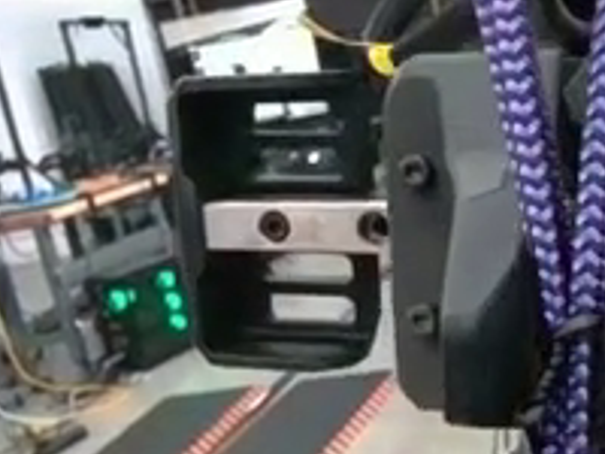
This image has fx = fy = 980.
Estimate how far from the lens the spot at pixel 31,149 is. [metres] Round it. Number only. 5.54
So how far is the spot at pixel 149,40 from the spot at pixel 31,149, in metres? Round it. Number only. 0.91
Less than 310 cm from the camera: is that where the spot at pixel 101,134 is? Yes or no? no
